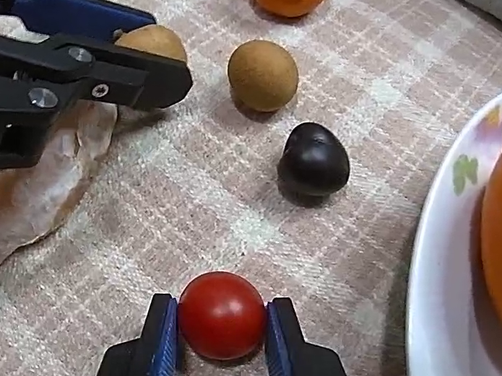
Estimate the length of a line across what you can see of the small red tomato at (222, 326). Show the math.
True span ≈ 2.6 cm
Edge pixels: (222, 271), (222, 364)
Apparent span = 364 − 271 = 93 px
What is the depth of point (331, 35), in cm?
17.9
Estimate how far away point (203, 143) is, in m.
0.160
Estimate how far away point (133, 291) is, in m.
0.138
